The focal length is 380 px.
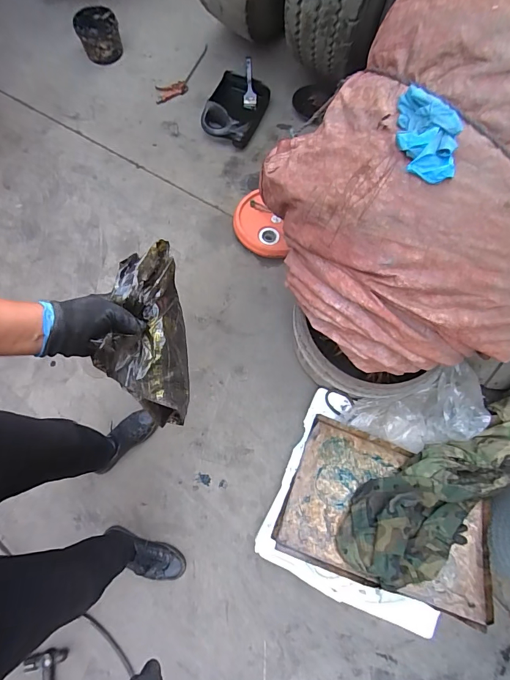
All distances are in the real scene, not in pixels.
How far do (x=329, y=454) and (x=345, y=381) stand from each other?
0.245 m

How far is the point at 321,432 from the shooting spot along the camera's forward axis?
114.1 centimetres

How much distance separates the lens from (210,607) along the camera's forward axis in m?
1.096

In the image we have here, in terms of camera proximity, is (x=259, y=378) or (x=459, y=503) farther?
(x=259, y=378)

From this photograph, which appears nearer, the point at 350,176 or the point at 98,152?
the point at 350,176

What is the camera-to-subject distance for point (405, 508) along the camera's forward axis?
3.166 ft

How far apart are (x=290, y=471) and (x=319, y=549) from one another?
0.226 m

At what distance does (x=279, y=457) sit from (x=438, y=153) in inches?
36.94

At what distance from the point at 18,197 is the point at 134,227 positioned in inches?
18.55

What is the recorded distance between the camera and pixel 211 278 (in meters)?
1.407

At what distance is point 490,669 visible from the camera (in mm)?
1062

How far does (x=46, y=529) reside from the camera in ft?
3.606

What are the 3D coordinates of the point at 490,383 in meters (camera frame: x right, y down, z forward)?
(0.768, 0.141, 1.226)

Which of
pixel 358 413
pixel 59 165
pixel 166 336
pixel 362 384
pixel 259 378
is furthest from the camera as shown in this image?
pixel 59 165

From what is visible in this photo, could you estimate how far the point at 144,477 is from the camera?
1189 mm

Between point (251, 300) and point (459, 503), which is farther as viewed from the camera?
point (251, 300)

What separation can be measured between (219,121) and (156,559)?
158.3 cm

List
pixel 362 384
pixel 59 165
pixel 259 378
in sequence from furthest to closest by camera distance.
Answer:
1. pixel 59 165
2. pixel 259 378
3. pixel 362 384

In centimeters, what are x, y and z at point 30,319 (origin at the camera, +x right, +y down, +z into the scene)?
(-26.4, -2.4, 44.1)

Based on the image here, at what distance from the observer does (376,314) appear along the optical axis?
0.743 m

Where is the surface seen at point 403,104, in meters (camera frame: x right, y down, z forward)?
(0.254, -0.403, 0.643)

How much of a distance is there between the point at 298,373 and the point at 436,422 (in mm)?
443

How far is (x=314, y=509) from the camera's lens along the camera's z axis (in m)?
1.060
